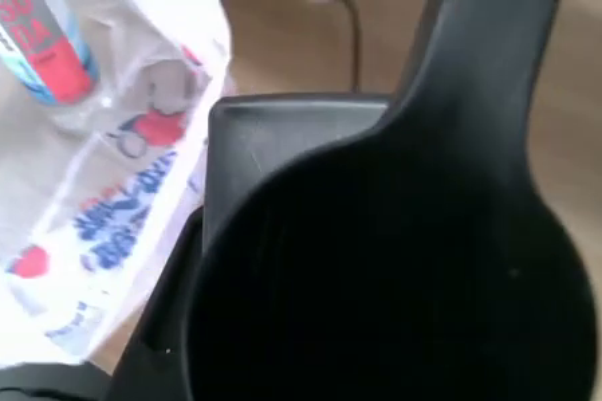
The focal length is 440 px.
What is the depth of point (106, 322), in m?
0.26
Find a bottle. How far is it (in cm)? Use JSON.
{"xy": [28, 28], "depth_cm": 26.6}
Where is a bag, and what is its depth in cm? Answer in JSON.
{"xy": [2, 221], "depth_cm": 35.9}
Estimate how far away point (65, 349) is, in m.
0.25
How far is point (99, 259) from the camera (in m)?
0.34
